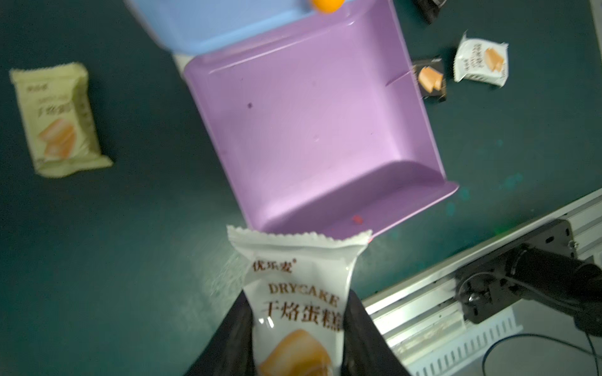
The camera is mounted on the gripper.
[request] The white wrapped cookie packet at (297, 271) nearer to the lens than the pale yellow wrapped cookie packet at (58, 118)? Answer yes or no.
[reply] Yes.
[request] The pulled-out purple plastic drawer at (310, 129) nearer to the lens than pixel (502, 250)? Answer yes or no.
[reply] Yes.
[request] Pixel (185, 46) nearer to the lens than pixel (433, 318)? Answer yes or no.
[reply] Yes.
